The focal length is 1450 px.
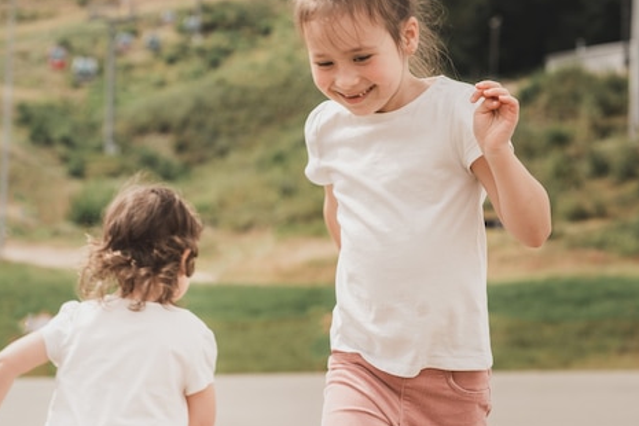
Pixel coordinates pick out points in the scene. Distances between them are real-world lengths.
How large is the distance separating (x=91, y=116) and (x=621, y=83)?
4.61 metres

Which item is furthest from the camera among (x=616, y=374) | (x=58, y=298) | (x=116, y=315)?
(x=58, y=298)

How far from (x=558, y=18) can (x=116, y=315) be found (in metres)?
10.7

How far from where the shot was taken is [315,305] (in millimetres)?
11130

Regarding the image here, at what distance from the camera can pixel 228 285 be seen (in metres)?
11.5

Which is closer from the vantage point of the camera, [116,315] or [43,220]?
[116,315]

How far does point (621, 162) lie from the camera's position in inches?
485

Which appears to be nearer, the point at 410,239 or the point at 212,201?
the point at 410,239

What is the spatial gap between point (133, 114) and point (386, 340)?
31.3ft

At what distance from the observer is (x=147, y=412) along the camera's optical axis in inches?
103

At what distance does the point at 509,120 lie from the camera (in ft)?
8.51

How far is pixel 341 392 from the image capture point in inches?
110

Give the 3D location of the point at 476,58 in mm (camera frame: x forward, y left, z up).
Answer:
(12482, -1351, 1333)

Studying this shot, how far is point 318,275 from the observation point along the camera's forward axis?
454 inches

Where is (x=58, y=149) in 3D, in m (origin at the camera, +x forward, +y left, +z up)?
(11.92, 2.15, 0.53)

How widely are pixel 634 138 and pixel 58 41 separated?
16.3 ft

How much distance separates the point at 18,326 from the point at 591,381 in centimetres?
437

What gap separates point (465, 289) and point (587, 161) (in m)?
9.78

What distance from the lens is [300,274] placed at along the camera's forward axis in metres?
11.6

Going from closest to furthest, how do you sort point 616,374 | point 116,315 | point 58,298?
1. point 116,315
2. point 616,374
3. point 58,298

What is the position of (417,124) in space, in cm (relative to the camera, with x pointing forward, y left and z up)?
(279, -19, 17)

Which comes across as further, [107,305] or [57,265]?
[57,265]

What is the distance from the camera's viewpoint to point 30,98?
469 inches
